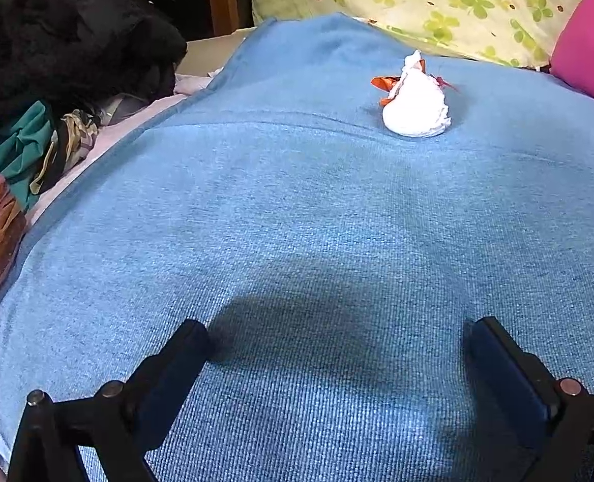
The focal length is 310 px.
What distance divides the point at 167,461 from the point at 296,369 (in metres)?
0.060

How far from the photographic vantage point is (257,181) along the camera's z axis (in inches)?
7.41

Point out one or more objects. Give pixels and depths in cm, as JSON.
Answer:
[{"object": "blue blanket", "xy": [338, 215], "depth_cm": 15.4}]

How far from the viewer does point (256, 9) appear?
2.654ft

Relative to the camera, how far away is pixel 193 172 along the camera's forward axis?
21.1 cm

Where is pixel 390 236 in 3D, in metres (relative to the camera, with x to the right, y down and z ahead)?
(0.042, -0.002, 0.137)

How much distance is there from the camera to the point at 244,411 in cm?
9.3

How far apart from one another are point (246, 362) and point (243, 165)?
0.141 meters

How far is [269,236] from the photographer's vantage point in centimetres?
14.8

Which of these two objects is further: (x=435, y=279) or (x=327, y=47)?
(x=327, y=47)

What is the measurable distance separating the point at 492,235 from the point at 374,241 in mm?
59

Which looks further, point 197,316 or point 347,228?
point 347,228

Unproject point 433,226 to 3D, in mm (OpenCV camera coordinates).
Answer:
(65, -7, 139)

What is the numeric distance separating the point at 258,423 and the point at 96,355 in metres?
0.083

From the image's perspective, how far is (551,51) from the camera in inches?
20.31

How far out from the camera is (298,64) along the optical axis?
1.513 ft

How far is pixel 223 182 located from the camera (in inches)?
7.66

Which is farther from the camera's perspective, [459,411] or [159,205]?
[159,205]
